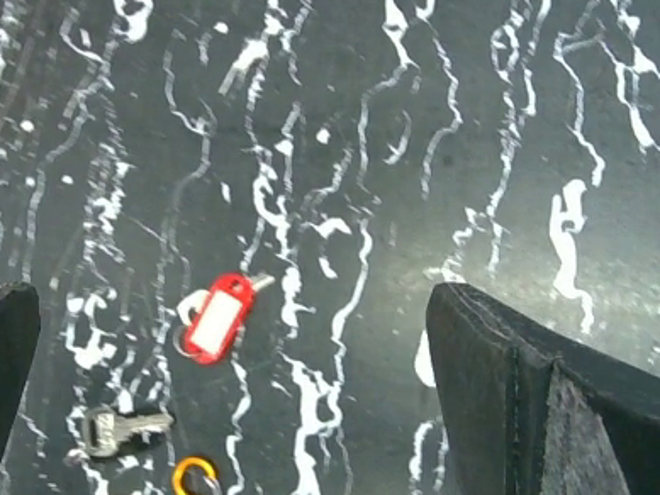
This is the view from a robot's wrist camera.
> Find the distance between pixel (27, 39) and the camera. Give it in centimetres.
about 40.0 centimetres
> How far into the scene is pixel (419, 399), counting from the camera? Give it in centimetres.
about 31.4 centimetres
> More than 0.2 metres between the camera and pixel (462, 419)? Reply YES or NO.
NO
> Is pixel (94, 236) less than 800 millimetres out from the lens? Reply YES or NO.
YES
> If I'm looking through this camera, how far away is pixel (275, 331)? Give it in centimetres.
about 33.5 centimetres
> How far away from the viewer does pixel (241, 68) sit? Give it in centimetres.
about 36.0 centimetres
